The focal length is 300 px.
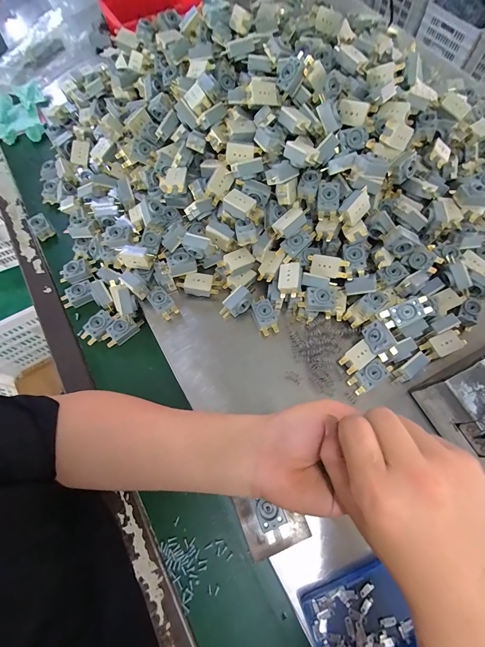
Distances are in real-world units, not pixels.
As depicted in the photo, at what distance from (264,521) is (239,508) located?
1.15 inches

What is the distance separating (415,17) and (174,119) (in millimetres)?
2356

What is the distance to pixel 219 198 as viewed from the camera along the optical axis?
0.420 meters

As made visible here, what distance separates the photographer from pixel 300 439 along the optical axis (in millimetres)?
231

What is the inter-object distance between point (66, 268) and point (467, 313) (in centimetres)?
57.9

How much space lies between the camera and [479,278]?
42.5cm

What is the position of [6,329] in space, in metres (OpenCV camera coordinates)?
(-0.777, 0.020, 1.001)

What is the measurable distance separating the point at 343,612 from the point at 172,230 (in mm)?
474

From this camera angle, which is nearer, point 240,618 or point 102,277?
point 240,618

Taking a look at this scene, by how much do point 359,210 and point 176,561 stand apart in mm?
471

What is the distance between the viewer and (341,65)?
1.431 feet

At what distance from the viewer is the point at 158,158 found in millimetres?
446

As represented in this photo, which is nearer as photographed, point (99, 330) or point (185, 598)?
point (185, 598)

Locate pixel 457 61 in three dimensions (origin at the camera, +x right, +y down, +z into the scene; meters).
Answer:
(1.234, -1.501, 1.741)

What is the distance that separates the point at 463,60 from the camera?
172.6 centimetres

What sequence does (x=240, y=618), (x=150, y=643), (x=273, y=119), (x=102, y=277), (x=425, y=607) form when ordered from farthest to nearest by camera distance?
(x=102, y=277) > (x=273, y=119) > (x=240, y=618) > (x=150, y=643) > (x=425, y=607)

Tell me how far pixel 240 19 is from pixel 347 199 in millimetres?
346

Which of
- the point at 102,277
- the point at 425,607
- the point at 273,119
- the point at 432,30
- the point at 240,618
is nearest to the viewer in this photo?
the point at 425,607

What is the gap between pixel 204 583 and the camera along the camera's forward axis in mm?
330

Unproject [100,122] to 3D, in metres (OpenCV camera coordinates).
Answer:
(-0.252, -0.356, 0.538)

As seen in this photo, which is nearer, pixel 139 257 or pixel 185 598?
pixel 185 598

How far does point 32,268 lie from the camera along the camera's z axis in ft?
1.624

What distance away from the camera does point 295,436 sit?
0.232 m
